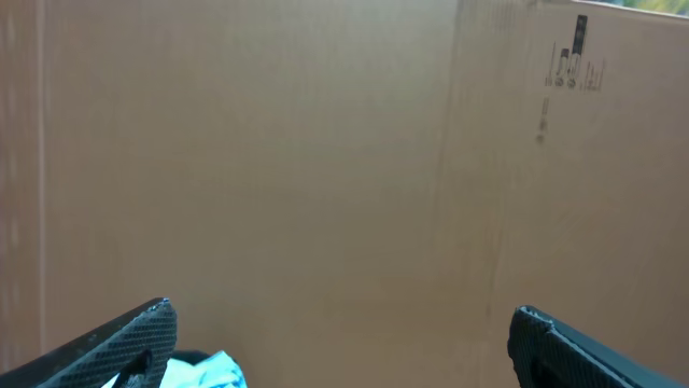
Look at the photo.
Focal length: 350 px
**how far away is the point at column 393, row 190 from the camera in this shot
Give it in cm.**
62 cm

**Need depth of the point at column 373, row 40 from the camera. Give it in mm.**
580 mm

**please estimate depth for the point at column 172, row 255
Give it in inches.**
24 in

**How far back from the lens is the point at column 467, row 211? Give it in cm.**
64 cm

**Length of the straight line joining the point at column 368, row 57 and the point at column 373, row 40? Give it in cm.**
3 cm

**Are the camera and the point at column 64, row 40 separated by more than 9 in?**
yes

